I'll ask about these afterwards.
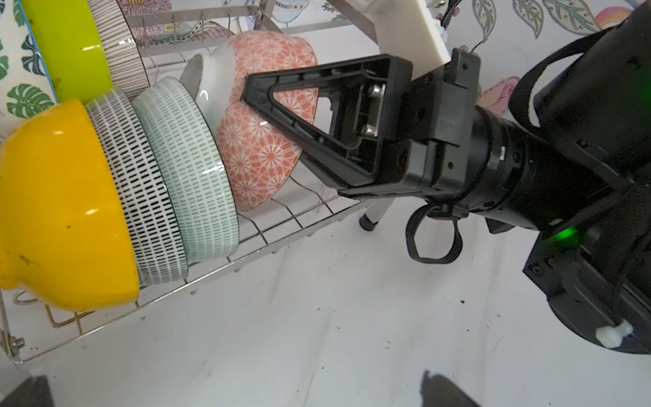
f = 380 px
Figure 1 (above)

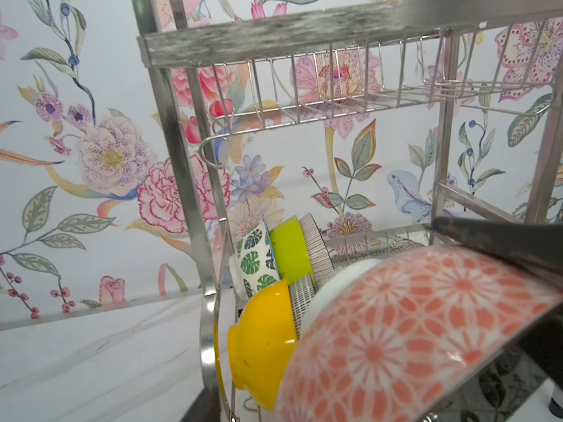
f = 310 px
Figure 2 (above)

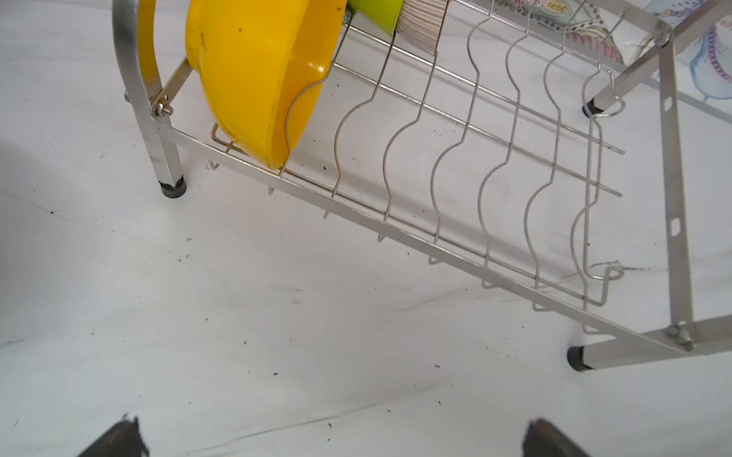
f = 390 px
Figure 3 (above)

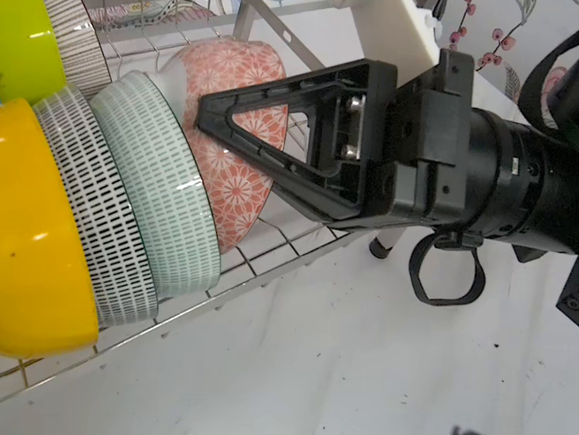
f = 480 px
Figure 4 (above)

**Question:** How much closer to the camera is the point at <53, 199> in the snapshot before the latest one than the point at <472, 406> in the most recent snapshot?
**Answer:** 0.118 m.

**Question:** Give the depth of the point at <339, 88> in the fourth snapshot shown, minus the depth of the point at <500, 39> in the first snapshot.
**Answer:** -0.440 m.

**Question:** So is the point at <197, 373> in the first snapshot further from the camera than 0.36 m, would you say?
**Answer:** No.

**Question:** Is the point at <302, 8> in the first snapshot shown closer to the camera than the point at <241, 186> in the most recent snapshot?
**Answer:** No.

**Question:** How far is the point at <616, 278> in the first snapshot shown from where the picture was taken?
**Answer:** 0.231 m.

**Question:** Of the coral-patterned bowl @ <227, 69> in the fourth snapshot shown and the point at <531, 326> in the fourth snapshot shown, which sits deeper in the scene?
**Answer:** The point at <531, 326> in the fourth snapshot shown.

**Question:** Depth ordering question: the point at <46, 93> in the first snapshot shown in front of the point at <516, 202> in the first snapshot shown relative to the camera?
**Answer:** Yes.

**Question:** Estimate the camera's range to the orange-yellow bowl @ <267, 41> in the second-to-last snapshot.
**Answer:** 0.151 m.

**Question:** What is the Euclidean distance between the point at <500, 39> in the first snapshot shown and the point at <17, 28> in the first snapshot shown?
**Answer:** 0.658 m.

